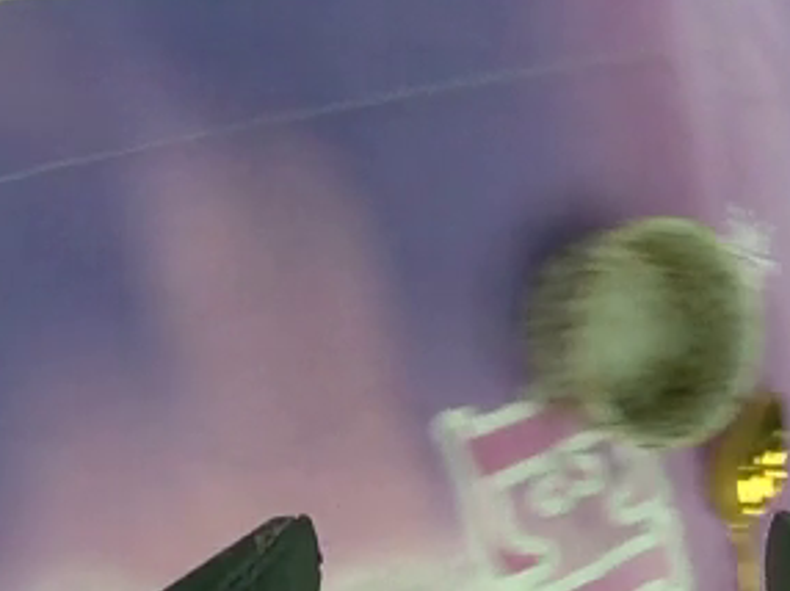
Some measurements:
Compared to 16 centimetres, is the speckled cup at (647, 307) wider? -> no
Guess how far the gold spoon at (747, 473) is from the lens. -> Roughly 38.1 centimetres.
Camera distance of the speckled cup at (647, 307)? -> 36.3 centimetres.
